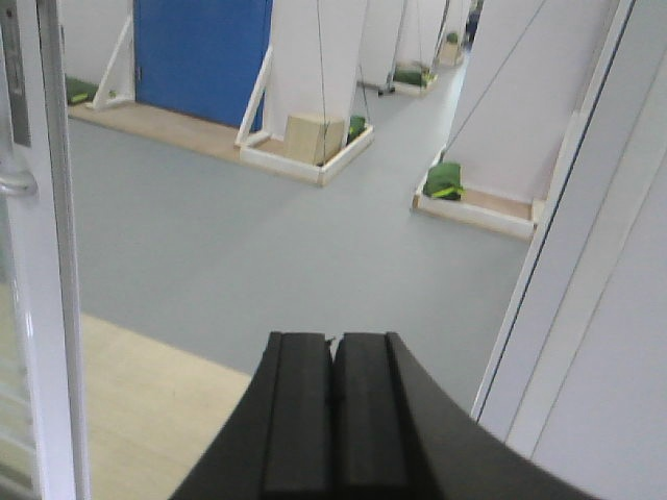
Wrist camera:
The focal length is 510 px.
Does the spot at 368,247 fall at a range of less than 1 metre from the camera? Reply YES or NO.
NO

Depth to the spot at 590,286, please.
0.46 metres

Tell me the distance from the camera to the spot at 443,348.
1.74 metres

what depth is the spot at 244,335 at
1.62 metres

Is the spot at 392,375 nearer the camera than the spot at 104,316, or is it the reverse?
the spot at 392,375

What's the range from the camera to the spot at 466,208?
2.65 metres

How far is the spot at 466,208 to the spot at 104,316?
1.78 metres

